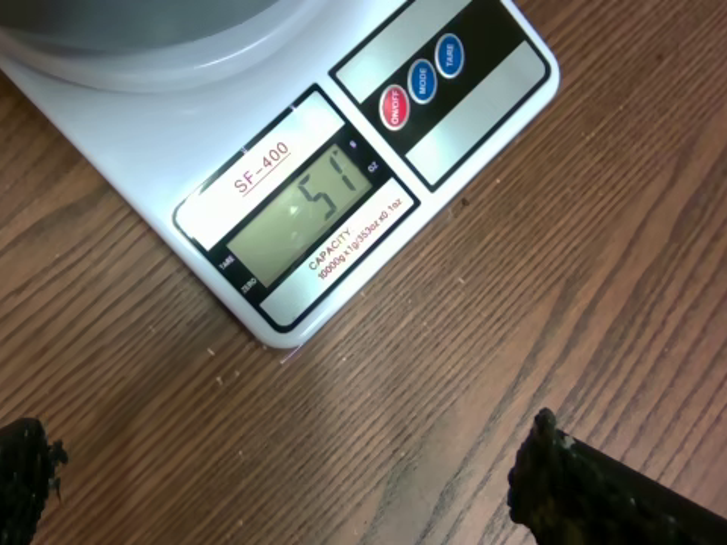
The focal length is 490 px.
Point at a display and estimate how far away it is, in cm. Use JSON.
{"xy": [323, 194], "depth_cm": 16.8}
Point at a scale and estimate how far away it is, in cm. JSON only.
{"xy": [288, 150], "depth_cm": 16.6}
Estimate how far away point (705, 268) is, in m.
0.197
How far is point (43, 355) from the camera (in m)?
0.173
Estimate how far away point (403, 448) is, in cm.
18.1
